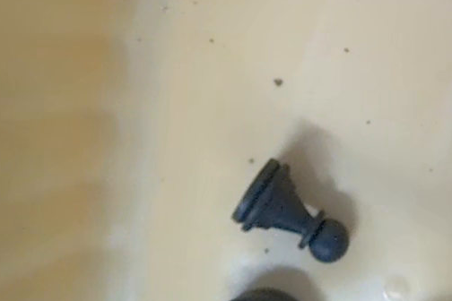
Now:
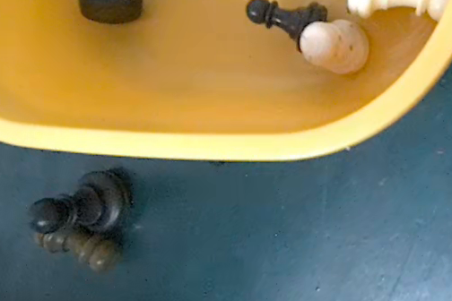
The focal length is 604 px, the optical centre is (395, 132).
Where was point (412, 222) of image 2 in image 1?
out of view
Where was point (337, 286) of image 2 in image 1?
out of view
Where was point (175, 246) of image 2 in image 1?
out of view
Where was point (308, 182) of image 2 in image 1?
out of view
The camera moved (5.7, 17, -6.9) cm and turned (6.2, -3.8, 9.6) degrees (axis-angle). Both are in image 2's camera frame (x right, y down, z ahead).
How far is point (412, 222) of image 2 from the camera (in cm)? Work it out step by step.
Same point in image 1: out of view, so can't triangulate
Estimated depth ≈ 20.3 cm
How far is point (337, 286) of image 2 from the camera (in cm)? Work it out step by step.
Same point in image 1: out of view, so can't triangulate
Estimated depth ≈ 21.0 cm
